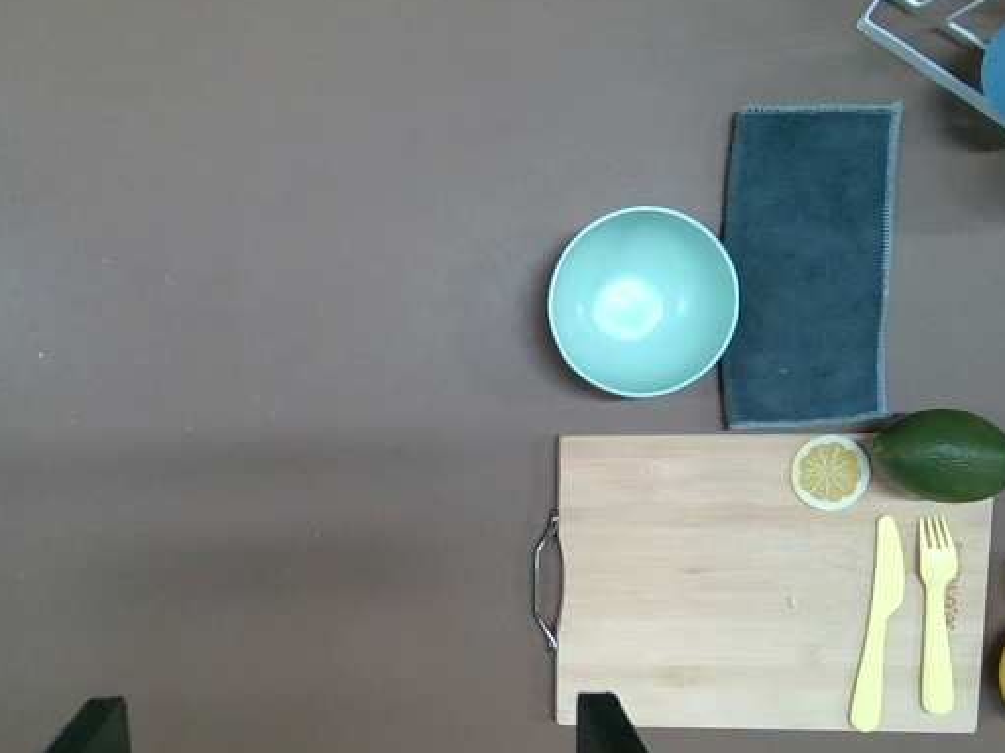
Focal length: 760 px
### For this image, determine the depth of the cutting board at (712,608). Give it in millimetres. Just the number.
596

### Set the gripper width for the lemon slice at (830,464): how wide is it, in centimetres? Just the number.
5.9

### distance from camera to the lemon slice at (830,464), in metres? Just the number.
0.576

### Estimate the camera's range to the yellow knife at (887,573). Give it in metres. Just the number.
0.583

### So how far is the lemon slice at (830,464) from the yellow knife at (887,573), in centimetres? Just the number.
9.7

